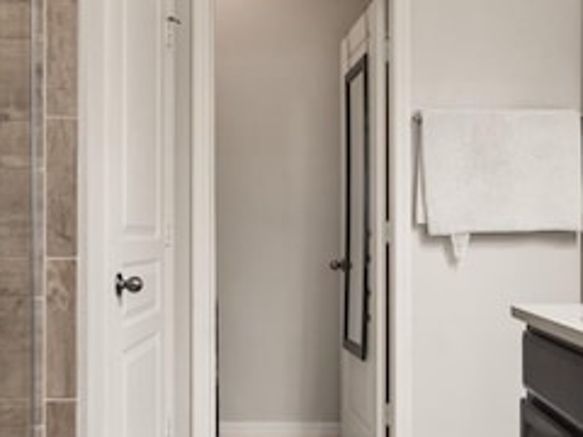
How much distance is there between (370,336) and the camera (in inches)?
118

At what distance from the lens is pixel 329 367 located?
3822 millimetres

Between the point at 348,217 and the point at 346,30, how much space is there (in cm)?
103

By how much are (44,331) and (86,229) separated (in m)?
0.25

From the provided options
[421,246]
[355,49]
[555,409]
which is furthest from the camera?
[355,49]

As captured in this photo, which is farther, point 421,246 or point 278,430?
point 278,430

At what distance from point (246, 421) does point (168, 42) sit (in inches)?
77.9

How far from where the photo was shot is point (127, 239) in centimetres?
216

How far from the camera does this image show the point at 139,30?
2301 mm

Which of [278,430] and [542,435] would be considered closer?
[542,435]

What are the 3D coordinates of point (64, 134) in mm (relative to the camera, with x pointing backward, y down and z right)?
(-1839, -191, -505)

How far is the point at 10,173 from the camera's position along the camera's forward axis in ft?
6.06

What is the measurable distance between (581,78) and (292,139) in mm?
1592

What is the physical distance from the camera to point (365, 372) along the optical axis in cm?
308

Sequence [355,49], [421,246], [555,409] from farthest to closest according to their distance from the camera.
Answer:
[355,49], [421,246], [555,409]

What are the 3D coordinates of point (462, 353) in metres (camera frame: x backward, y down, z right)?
(-2.73, 0.49, 0.63)

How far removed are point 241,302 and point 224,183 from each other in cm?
60

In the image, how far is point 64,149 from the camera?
6.02 feet

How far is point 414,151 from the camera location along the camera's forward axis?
274 centimetres

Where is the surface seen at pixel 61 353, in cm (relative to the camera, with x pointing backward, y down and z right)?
(-182, 31, -51)

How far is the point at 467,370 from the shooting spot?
107 inches

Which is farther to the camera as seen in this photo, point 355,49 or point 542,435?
point 355,49

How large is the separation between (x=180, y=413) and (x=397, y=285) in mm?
899
